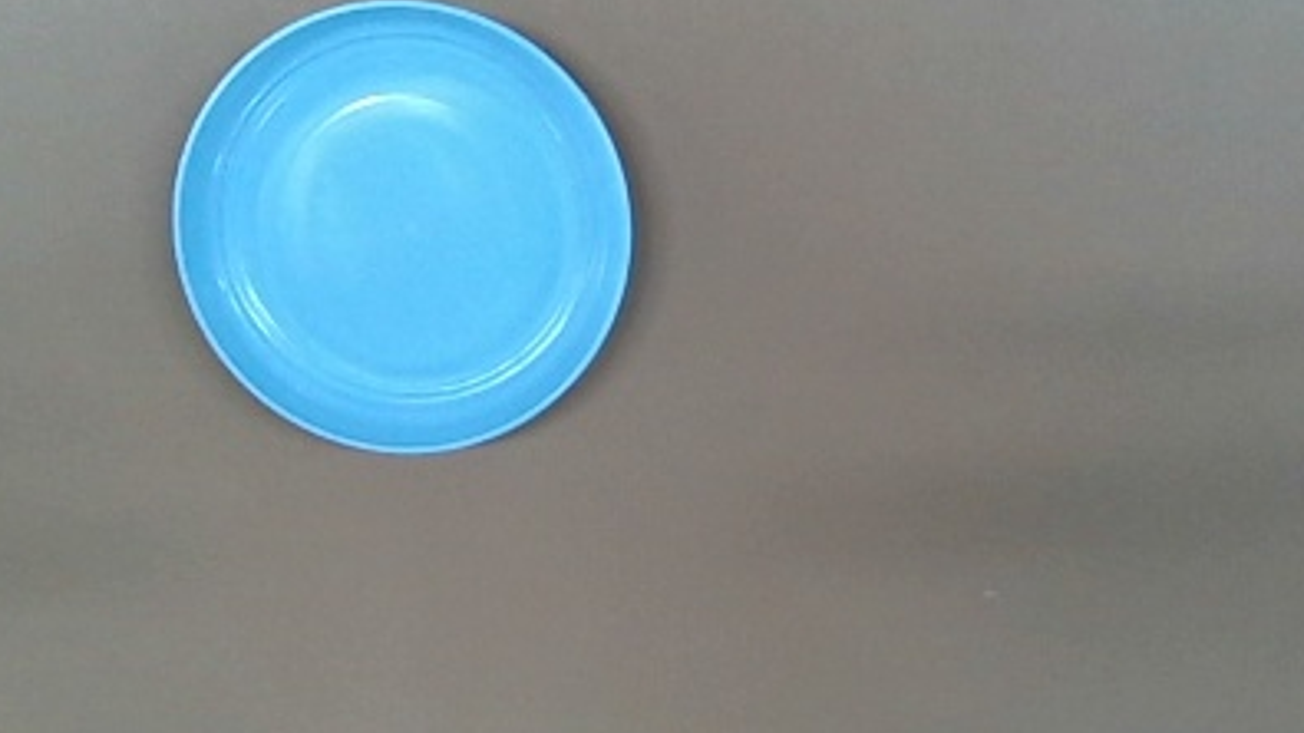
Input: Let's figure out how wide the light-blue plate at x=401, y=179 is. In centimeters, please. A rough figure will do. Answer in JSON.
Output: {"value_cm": 20}
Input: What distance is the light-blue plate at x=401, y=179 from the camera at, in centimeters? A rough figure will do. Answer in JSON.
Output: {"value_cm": 56}
